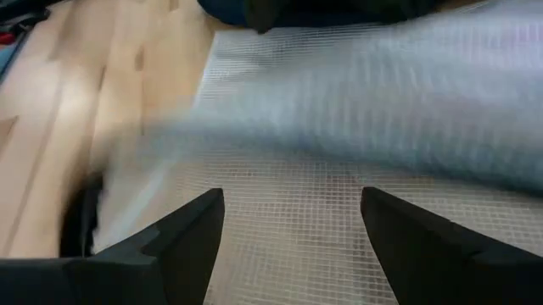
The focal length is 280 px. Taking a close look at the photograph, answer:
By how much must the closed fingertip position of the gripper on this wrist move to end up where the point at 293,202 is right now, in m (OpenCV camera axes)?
(0.002, 0.007, 0.037)

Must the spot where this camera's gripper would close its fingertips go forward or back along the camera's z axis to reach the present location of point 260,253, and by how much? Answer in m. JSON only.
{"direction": "forward", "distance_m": 0.024}

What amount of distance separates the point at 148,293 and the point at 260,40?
24.2 centimetres

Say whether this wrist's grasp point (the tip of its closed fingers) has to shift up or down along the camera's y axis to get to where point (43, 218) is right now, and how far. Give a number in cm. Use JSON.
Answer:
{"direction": "down", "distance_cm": 2.6}

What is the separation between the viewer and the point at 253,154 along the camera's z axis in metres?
0.173

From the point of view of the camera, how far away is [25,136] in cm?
25.1

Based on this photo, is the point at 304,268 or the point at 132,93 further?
the point at 132,93

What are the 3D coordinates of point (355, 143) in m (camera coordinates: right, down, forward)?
(0.051, -0.006, 0.164)

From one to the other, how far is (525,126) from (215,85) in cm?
20.6

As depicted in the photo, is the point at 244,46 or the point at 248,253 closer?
the point at 248,253

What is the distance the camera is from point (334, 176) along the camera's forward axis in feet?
0.496

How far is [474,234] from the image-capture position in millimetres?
68

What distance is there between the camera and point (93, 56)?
0.315 meters

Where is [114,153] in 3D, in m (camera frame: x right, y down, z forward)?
(-0.118, 0.000, 0.209)

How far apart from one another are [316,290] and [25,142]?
0.281m

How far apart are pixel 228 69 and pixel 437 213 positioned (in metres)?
0.188

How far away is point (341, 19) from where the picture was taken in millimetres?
238

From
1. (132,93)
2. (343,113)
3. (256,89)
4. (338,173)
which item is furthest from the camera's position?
(132,93)

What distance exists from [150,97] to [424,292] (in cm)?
24.1

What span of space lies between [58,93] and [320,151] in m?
0.282

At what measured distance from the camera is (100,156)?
21.2 centimetres

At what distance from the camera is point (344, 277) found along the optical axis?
119mm

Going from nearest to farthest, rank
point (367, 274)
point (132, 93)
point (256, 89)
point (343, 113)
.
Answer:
point (367, 274) < point (343, 113) < point (256, 89) < point (132, 93)

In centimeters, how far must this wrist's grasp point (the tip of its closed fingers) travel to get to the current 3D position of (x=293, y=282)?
4.1

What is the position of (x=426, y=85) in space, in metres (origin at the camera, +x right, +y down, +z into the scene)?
(0.102, -0.045, 0.179)

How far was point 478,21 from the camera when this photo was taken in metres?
0.204

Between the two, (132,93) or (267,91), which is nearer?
(267,91)
